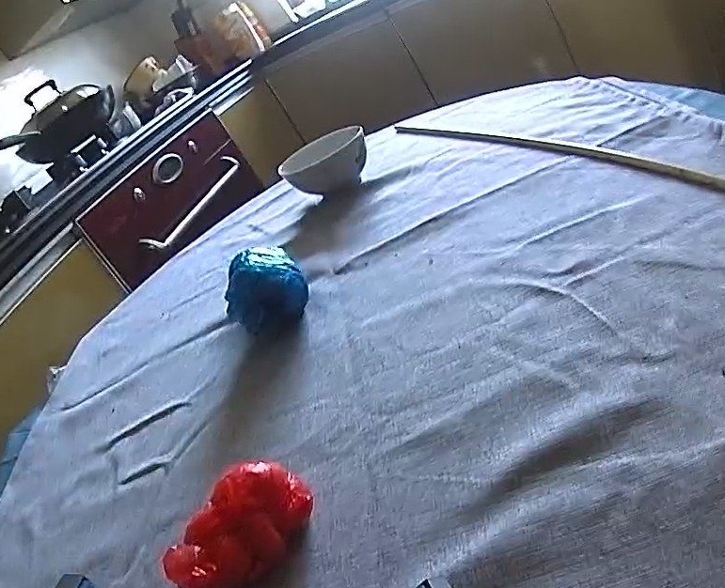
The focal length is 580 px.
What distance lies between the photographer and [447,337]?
0.369m

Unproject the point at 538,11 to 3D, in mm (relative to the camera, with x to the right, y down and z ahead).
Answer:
(499, -782, 1391)

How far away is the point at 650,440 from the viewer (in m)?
0.237

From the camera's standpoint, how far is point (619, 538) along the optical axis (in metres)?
0.204

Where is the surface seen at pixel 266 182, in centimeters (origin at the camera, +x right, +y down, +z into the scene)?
(-24.1, -29.9, 150.2)

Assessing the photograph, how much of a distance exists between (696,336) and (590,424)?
83 mm

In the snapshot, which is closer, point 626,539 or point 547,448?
point 626,539

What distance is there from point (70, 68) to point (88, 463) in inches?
70.20

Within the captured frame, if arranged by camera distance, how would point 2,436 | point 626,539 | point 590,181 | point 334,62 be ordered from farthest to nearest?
point 334,62
point 2,436
point 590,181
point 626,539

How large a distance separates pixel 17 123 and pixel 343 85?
971 millimetres

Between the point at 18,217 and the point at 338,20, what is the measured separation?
1.025 meters

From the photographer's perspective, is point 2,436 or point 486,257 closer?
point 486,257

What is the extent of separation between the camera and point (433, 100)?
1606 mm

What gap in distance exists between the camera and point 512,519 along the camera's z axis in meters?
0.234

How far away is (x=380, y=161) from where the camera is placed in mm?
746

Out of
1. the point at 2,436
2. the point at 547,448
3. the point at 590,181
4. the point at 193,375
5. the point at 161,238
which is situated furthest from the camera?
the point at 161,238

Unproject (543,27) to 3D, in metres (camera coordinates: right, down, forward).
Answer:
(0.514, -0.742, 1.411)

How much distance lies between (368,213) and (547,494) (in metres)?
0.414

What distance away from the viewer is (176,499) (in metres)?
0.353

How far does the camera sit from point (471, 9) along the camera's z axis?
143.9 cm

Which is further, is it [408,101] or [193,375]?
[408,101]

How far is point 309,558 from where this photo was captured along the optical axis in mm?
265

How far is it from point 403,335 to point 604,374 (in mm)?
149
